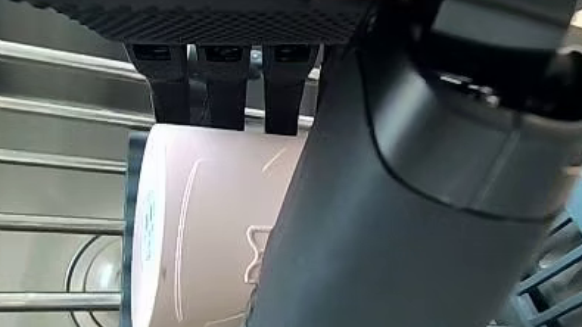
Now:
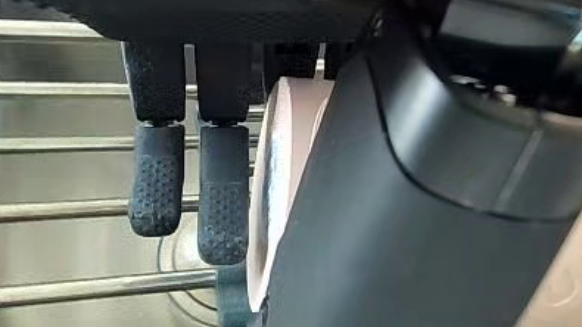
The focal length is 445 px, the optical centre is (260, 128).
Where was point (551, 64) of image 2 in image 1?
on the gripper
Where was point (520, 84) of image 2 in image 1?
on the gripper
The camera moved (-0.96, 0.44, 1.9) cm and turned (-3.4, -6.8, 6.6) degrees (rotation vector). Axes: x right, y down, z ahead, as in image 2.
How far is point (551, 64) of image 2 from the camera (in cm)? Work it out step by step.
Match in image 1: it moves with the camera, so can't triangulate
Estimated depth ~ 5.9 cm
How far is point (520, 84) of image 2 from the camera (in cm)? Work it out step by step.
Match in image 1: it moves with the camera, so can't triangulate
Estimated depth ~ 6.1 cm
